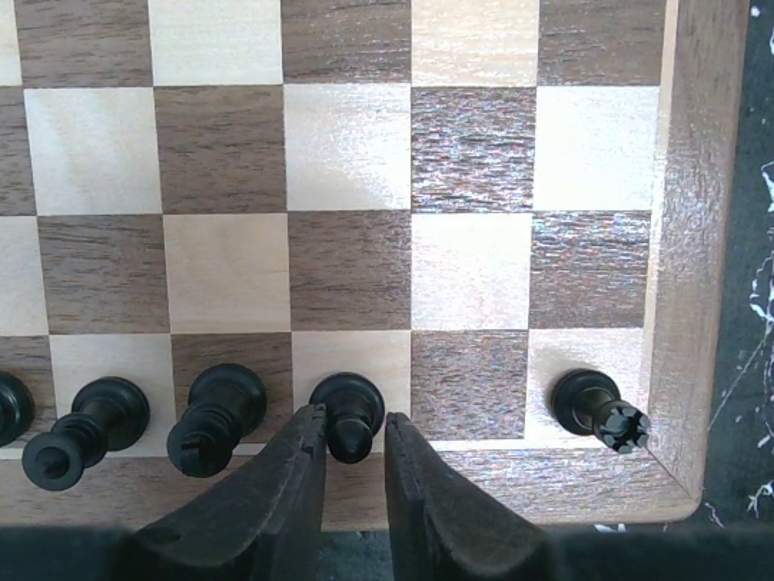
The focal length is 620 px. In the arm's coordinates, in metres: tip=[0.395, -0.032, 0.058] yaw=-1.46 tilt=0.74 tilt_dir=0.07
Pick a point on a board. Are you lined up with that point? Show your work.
Board: at (139, 189)
Going straight down, the gripper lands at: (352, 423)
Gap right in the picture ~ -0.051 m
Gap up in the picture ~ 0.056 m
Picture right, in the arm's axes = (cos(yaw), sin(yaw)) = (cos(-1.46), sin(-1.46)) = (0.111, -0.994)
Picture up, in the arm's axes = (-sin(yaw), cos(yaw)) = (0.994, 0.111)
Move = gap right * picture right + gap up * picture up = -0.051 * (0.111, -0.994) + 0.056 * (0.994, 0.111) = (0.050, 0.057) m
Target = tip + move = (0.395, -0.032) + (0.050, 0.057) = (0.445, 0.025) m
Distance to move = sqrt(0.050**2 + 0.057**2) = 0.076 m
Lined up (within 0.02 m)? 0.076 >= 0.02, so no
